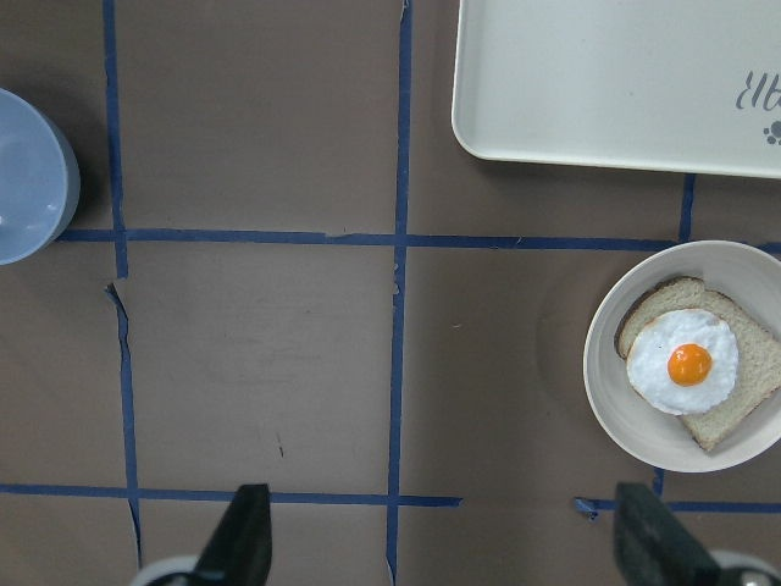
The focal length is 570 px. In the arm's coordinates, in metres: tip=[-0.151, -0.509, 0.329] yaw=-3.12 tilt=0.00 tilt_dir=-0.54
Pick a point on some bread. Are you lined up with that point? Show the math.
Bread: pixel (758, 383)
Spot straight below the gripper: (412, 318)
Error right in the image ≈ 0.290 m
Error up in the image ≈ -0.060 m
Image right, in the arm's axes = (cos(yaw), sin(yaw)) = (cos(-3.12), sin(-3.12)) = (-1.000, -0.022)
Image up, in the arm's axes = (-sin(yaw), cos(yaw)) = (0.022, -1.000)
Move = error right × image right + error up × image up = 0.290 × (-1.000, -0.022) + (-0.060) × (0.022, -1.000) = (-0.291, 0.054) m
Goal = tip + move = (-0.151, -0.509) + (-0.291, 0.054) = (-0.442, -0.455) m
Length of the move = √((-0.291)² + 0.054²) = 0.296 m
Lined up (within 0.02 m)? 0.296 ≥ 0.02, so no
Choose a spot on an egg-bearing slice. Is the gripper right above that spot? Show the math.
Egg-bearing slice: pixel (681, 360)
Spot straight below the gripper: (412, 318)
Error right in the image ≈ 0.218 m
Error up in the image ≈ -0.036 m
Image right, in the arm's axes = (cos(yaw), sin(yaw)) = (cos(-3.12), sin(-3.12)) = (-1.000, -0.022)
Image up, in the arm's axes = (-sin(yaw), cos(yaw)) = (0.022, -1.000)
Move = error right × image right + error up × image up = 0.218 × (-1.000, -0.022) + (-0.036) × (0.022, -1.000) = (-0.219, 0.031) m
Goal = tip + move = (-0.151, -0.509) + (-0.219, 0.031) = (-0.370, -0.478) m
Length of the move = √((-0.219)² + 0.031²) = 0.221 m
Lined up (within 0.02 m)? 0.221 ≥ 0.02, so no
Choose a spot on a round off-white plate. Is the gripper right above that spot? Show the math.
Round off-white plate: pixel (741, 271)
Spot straight below the gripper: (412, 318)
Error right in the image ≈ 0.275 m
Error up in the image ≈ 0.035 m
Image right, in the arm's axes = (cos(yaw), sin(yaw)) = (cos(-3.12), sin(-3.12)) = (-1.000, -0.022)
Image up, in the arm's axes = (-sin(yaw), cos(yaw)) = (0.022, -1.000)
Move = error right × image right + error up × image up = 0.275 × (-1.000, -0.022) + 0.035 × (0.022, -1.000) = (-0.274, -0.041) m
Goal = tip + move = (-0.151, -0.509) + (-0.274, -0.041) = (-0.425, -0.550) m
Length of the move = √((-0.274)² + (-0.041)²) = 0.277 m
Lined up (within 0.02 m)? 0.277 ≥ 0.02, so no
